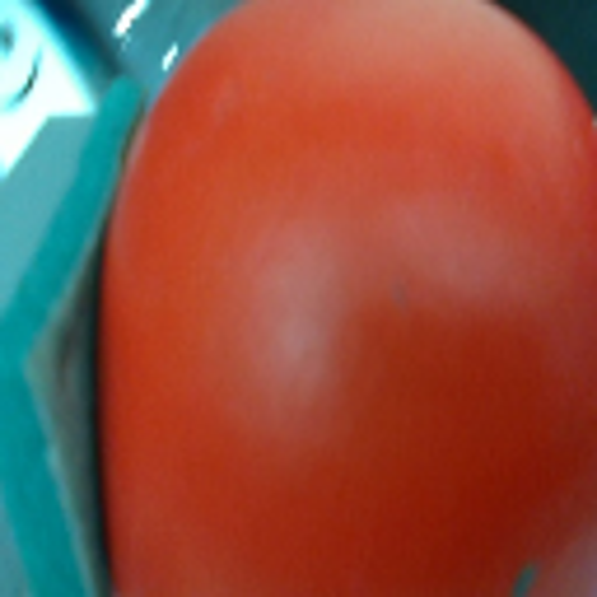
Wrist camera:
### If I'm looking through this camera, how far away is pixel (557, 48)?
18.4 cm

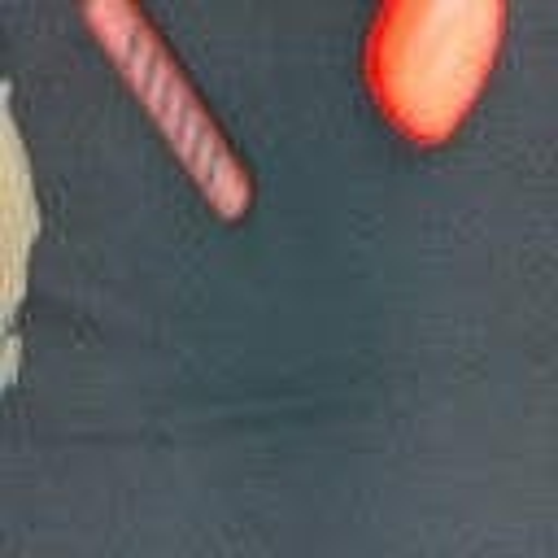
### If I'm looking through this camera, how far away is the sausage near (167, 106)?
25.3 cm

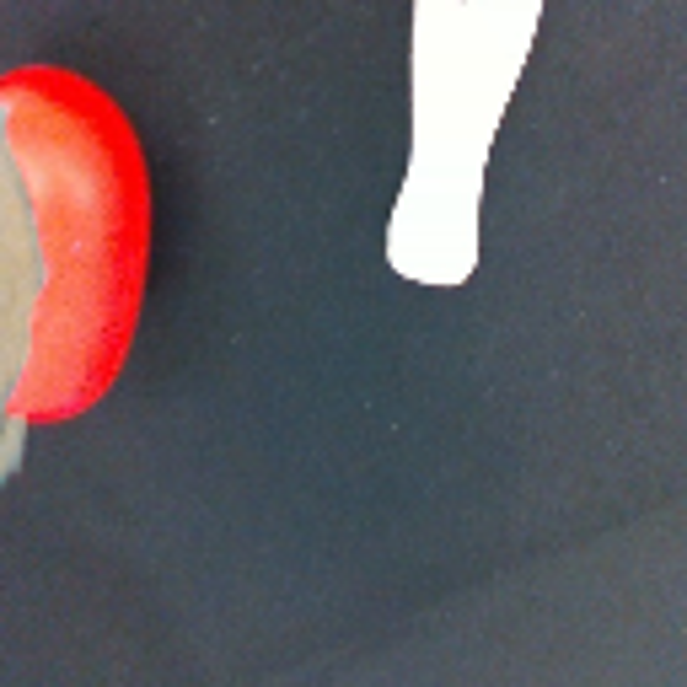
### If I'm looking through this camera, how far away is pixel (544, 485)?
21.0 cm

